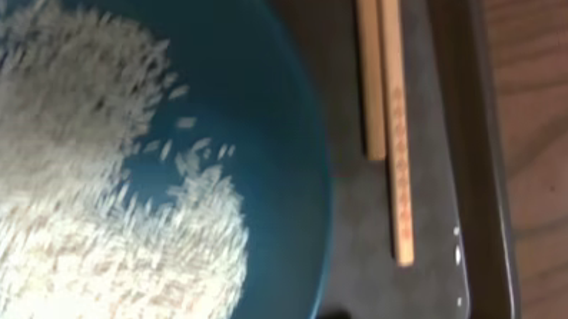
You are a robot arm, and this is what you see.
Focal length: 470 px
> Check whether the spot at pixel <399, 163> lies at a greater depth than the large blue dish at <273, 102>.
Yep
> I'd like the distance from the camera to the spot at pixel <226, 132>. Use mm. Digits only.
159
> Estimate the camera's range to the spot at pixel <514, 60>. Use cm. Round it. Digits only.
21
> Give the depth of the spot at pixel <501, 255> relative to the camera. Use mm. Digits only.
199
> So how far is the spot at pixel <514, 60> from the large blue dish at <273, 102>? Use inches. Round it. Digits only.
5
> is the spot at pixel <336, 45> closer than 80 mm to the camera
Nope
